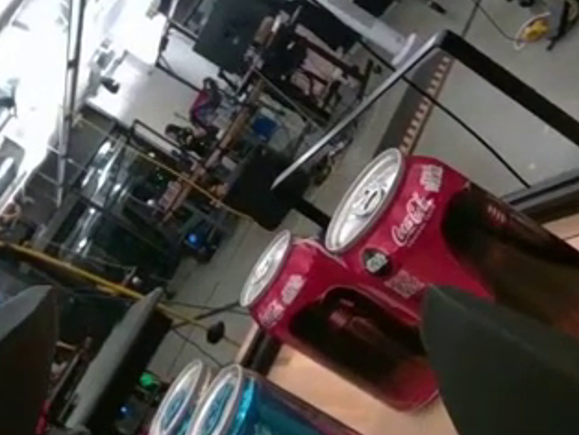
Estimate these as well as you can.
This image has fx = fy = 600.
[request] pixel (28, 302) further from lens than pixel (191, 236)
True or false?
[reply] False
[request] How far is pixel (265, 19) from pixel (176, 206)? [m]
[reply] Estimated: 1.63 metres.
[request] Would pixel (361, 289) be more than 0.8 metres from the camera in this shot? True or false?
[reply] False
